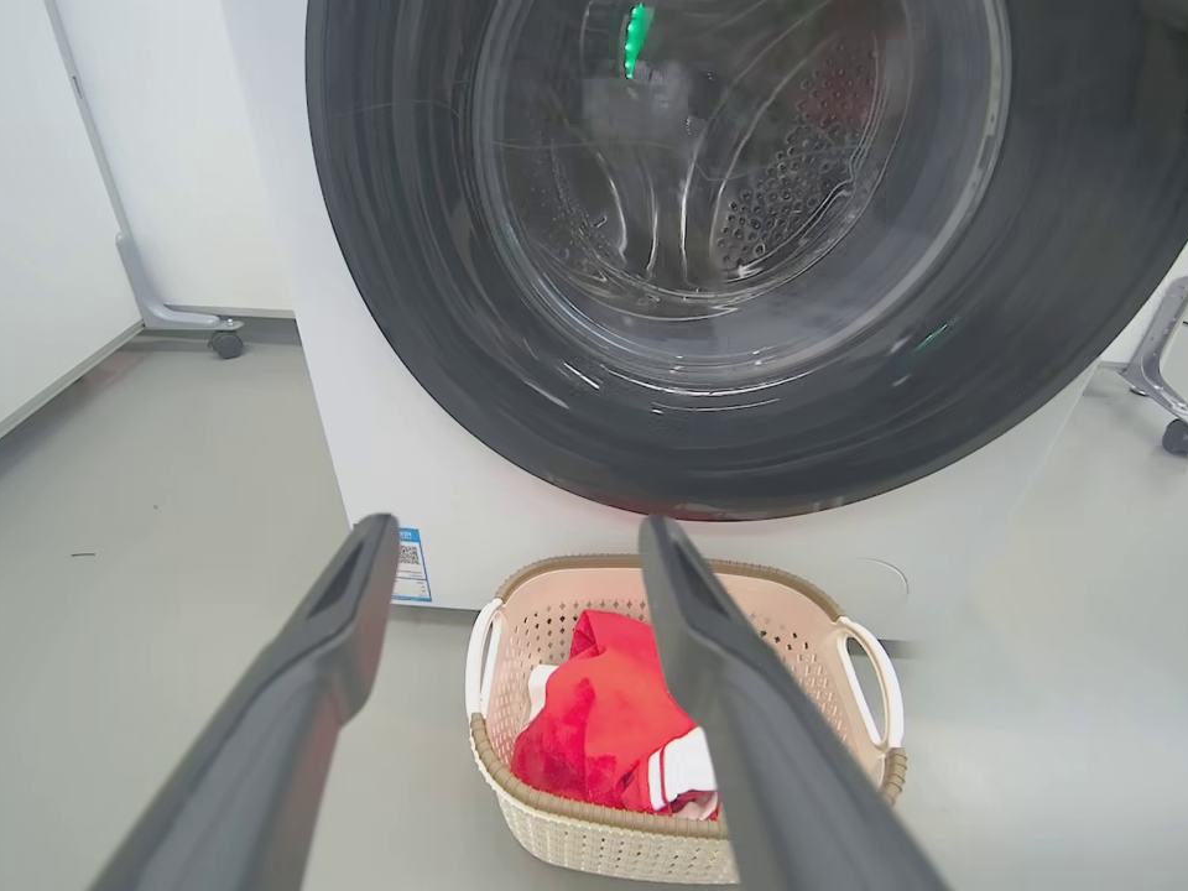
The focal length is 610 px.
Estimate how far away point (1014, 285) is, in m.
0.330
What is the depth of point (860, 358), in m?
0.374
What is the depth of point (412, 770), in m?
0.490
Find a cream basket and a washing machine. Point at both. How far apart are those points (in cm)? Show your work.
Cream basket: at (582, 837), depth: about 33.6 cm
Washing machine: at (730, 251), depth: about 41.3 cm
Difference in the image plane: about 36.4 cm
Depth difference = 41.3 - 33.6 = 7.7 cm
Distance = sqrt(difference in the image plane^2 + depth difference^2) = sqrt(36.4^2 + 7.7^2) = 37.2 cm
